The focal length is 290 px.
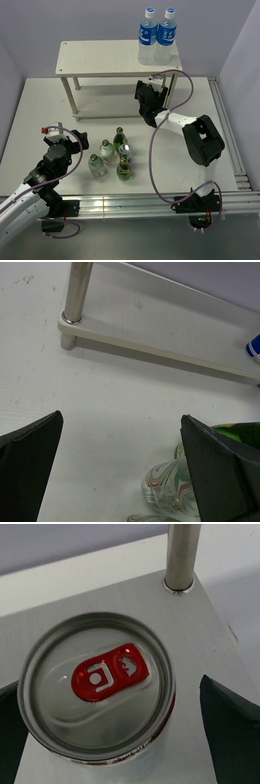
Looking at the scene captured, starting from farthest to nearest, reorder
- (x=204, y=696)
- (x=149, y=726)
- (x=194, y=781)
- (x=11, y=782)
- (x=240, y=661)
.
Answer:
(x=240, y=661)
(x=194, y=781)
(x=204, y=696)
(x=11, y=782)
(x=149, y=726)

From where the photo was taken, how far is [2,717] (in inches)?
4.36

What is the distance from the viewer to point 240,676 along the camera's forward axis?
0.23 meters

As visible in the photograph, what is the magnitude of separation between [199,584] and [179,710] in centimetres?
12.2

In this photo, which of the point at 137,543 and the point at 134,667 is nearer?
the point at 134,667

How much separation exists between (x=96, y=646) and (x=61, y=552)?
0.31 m

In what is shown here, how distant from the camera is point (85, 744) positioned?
0.300ft

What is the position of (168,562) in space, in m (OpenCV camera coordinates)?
(0.033, -0.078, 0.247)

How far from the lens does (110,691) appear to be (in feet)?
0.30

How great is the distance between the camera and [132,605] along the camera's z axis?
0.867ft

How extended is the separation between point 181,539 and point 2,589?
0.805 feet

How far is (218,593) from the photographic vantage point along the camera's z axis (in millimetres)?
342

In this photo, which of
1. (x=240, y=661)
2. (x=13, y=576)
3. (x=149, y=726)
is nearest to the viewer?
(x=149, y=726)

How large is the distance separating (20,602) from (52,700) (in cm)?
28.6

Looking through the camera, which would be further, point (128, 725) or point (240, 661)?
point (240, 661)

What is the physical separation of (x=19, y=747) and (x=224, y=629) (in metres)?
0.19

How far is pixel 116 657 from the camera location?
0.317 ft

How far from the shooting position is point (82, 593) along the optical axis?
27.3cm

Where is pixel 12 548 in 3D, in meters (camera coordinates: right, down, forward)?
(-0.143, -0.128, 0.348)

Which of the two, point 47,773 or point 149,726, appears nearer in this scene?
point 149,726

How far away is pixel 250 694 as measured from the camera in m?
0.22

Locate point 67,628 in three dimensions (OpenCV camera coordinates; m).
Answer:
(-0.022, -0.009, 0.103)
